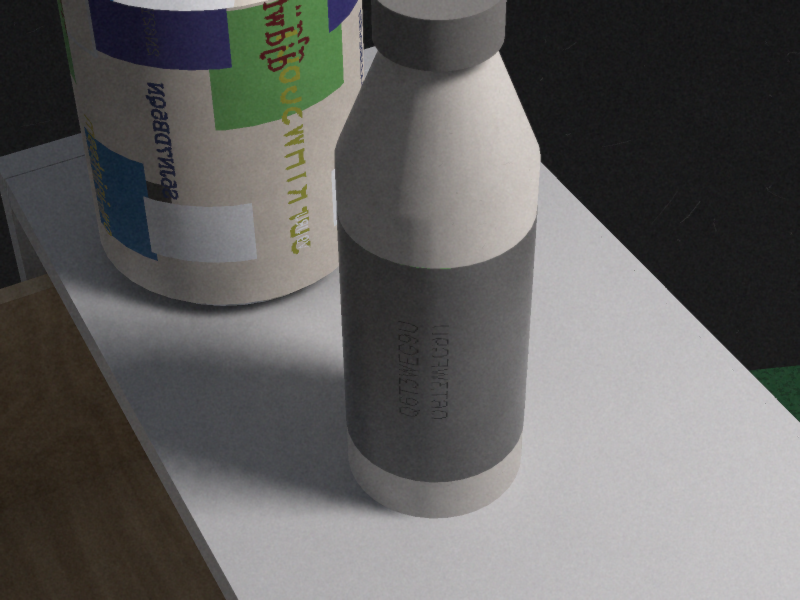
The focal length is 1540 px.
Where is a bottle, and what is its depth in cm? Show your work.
Position in the image: (436, 260)
Edge pixels: (339, 259), (533, 259)
Span in the image = 533 − 339 = 194 px
True span ≈ 4.8 cm
Depth = focal length × true span ÷ span in the image = 1540 × 4.8 ÷ 194 = 38.1 cm
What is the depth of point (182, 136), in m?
0.437
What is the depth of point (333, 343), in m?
0.474
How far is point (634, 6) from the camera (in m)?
1.192
